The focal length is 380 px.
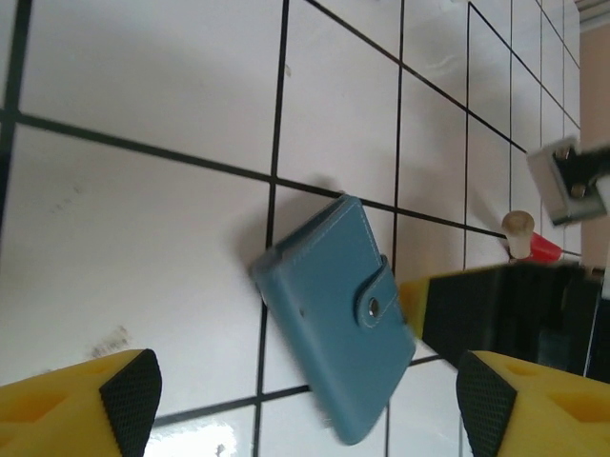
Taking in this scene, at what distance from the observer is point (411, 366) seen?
0.250 m

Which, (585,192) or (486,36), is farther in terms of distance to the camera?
(486,36)

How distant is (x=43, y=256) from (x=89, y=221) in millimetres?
17

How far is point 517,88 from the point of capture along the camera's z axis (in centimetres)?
40.4

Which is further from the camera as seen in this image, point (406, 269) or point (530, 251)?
point (530, 251)

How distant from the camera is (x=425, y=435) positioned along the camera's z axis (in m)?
0.259

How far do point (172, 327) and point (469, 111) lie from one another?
0.298 metres

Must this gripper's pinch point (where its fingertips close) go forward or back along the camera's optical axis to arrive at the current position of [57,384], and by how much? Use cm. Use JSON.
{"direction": "back", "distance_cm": 2.1}

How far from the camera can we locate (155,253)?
139 mm

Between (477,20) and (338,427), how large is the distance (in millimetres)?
357

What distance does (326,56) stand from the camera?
0.204m

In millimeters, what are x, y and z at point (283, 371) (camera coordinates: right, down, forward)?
(-9, 67, 178)

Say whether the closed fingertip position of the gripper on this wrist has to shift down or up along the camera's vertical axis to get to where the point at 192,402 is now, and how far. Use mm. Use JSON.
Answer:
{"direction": "down", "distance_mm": 33}

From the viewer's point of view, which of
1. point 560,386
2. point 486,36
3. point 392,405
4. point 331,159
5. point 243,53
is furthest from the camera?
point 486,36

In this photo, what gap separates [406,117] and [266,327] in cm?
17.0

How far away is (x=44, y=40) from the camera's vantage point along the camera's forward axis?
0.118 m

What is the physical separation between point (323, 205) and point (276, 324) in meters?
0.066

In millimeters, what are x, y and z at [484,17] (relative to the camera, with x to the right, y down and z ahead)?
(170, -200, 350)

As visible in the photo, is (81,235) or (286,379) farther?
(286,379)

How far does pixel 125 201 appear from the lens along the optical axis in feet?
0.436

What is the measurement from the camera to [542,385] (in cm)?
7.1

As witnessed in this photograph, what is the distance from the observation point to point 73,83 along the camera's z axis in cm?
12.3

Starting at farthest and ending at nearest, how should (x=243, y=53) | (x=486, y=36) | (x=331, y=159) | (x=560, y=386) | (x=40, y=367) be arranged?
1. (x=486, y=36)
2. (x=331, y=159)
3. (x=243, y=53)
4. (x=40, y=367)
5. (x=560, y=386)

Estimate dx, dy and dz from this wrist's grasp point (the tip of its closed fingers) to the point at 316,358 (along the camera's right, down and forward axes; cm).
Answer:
(0.5, 2.2, 7.2)

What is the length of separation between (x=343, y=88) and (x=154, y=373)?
177 mm

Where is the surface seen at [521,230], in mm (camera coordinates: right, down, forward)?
(168, 0, 287)

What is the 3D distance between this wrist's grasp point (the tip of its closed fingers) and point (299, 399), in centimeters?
10.2
